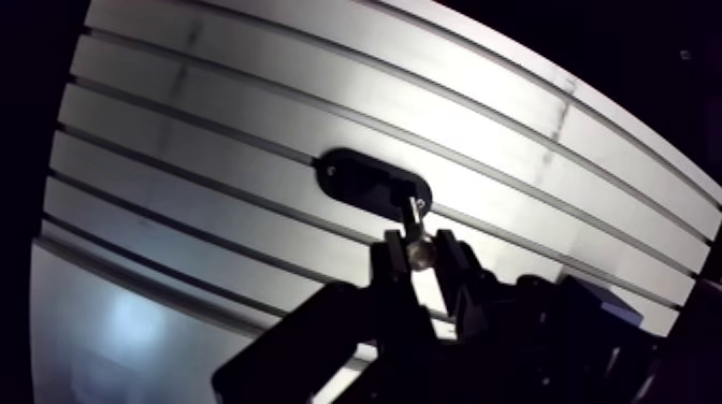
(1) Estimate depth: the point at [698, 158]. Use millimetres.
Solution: approx. 370 mm
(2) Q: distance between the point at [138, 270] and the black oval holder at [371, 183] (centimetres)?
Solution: approx. 24.6 cm
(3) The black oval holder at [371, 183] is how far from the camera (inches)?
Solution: approx. 13.7 in
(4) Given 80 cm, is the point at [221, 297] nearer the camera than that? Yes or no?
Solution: yes
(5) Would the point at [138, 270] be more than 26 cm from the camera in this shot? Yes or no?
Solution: yes
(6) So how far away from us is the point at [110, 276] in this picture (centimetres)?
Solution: approx. 36.4 cm
